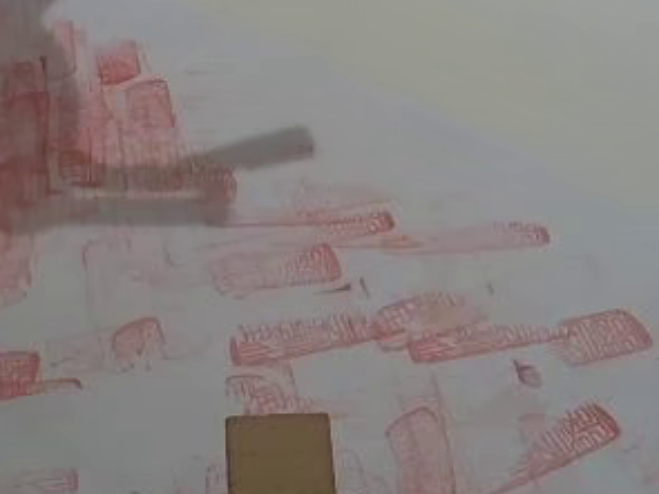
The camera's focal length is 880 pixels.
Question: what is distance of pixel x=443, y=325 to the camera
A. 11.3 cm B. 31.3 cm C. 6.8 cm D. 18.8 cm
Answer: D

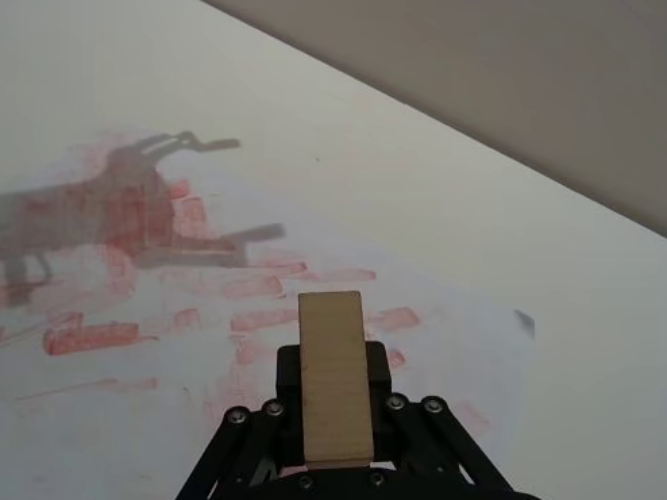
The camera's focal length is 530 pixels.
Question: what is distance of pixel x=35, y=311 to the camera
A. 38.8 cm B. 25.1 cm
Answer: B

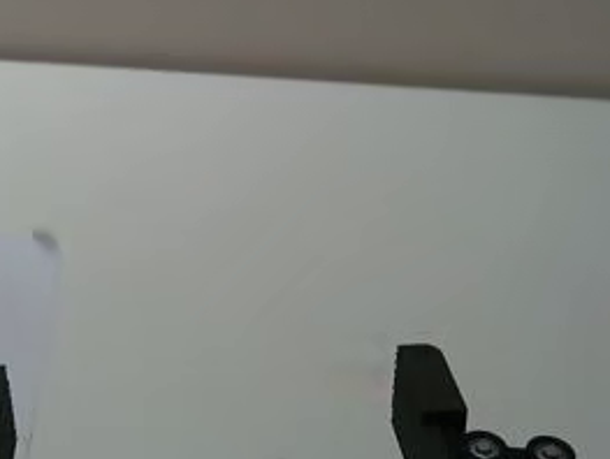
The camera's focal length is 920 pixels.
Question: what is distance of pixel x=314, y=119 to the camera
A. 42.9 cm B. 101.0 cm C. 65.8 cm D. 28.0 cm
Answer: A

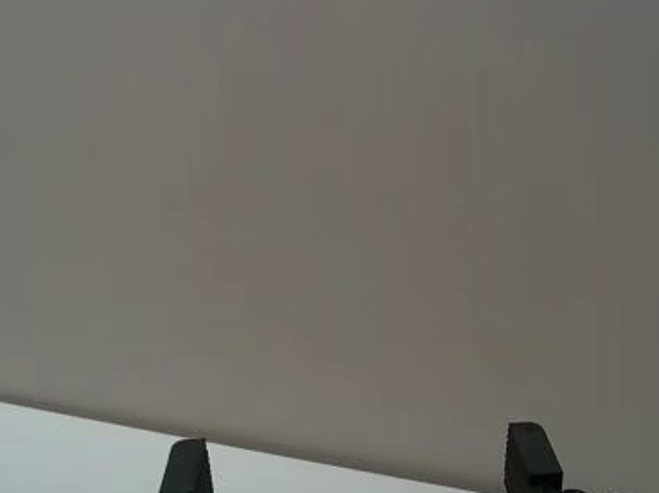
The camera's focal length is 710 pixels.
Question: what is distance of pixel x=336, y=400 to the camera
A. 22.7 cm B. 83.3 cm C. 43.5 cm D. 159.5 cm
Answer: C

